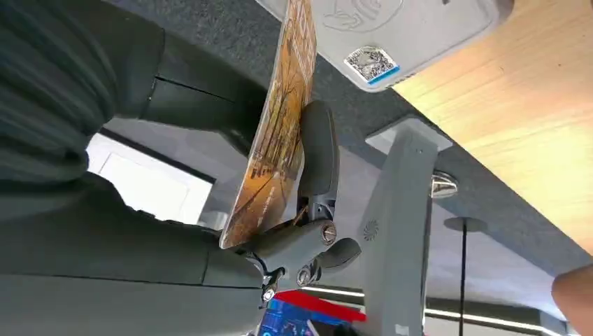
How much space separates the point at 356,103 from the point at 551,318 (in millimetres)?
4614

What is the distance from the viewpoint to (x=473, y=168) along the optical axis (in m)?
1.57

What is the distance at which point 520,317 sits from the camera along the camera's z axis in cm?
401.1

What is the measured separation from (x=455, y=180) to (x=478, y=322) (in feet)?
12.70

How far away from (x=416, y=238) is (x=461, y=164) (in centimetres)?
58.7

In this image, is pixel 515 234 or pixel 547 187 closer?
pixel 547 187

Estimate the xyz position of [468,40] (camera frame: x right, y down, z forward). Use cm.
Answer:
(8.4, -6.4, 14.7)

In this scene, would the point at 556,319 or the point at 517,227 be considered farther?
the point at 556,319

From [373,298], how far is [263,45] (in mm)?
1068

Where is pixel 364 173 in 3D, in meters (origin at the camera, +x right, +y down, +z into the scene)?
(0.430, 0.021, 1.938)

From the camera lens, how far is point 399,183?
126.2 centimetres

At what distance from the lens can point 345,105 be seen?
139.8 cm

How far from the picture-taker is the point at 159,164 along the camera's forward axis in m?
2.50

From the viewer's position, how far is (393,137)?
4.770 ft

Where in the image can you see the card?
(276, 133)

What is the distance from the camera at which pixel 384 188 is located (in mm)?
1301

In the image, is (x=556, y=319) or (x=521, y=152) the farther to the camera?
(x=556, y=319)

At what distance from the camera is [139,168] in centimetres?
242.4
